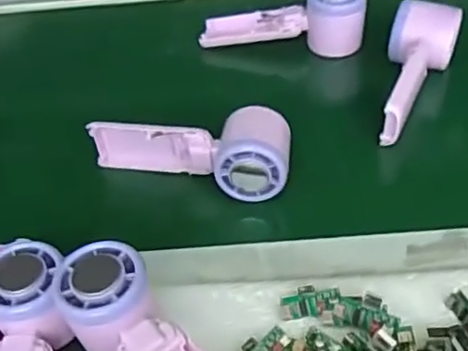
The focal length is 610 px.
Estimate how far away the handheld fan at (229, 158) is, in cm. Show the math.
Edges: (97, 163), (290, 142)
True span ~ 15.8 cm
Span in the image = sqrt((290 - 97)**2 + (163 - 142)**2) = 194 px
Distance = focal length * true span / span in the image = 610 * 15.8 / 194 = 49.7 cm
